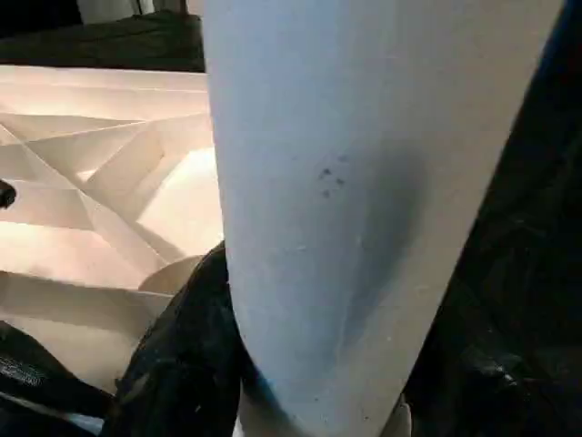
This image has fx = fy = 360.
1. Give me the range from the camera to pixel (567, 328). In mm, please. No need to be exact.
180 mm.
2. Can you tell if pixel (138, 110) is closer to the camera than pixel (563, 300)?
No.
3. Find the real distance, not the image one, between pixel (567, 328) and pixel (138, 110). In mm, please. No need to be exact.
365 mm.
